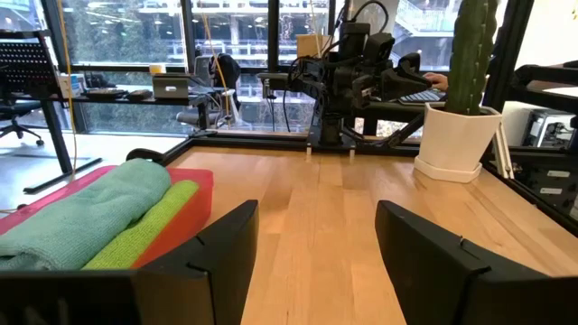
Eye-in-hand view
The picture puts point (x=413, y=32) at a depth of 10.5 ft.
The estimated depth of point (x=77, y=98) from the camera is 7.1 ft.
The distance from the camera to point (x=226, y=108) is 10.3 ft.
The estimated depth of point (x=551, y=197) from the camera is 2.3 ft.
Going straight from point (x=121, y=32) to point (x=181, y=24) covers 2.4 ft.
